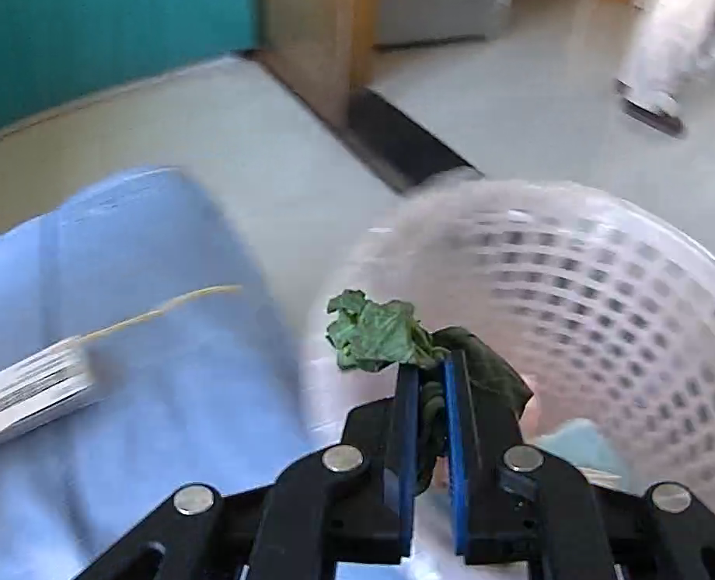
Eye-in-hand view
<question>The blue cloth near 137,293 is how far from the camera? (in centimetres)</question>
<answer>29.0 centimetres.</answer>
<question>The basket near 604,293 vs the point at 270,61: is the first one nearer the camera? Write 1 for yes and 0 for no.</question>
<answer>1</answer>
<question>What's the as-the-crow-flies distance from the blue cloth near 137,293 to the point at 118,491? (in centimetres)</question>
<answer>13.1 centimetres.</answer>
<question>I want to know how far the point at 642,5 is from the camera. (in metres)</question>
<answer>2.904 metres.</answer>
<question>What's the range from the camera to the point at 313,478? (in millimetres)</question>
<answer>75 millimetres.</answer>
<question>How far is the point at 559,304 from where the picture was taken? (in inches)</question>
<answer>13.7 inches.</answer>
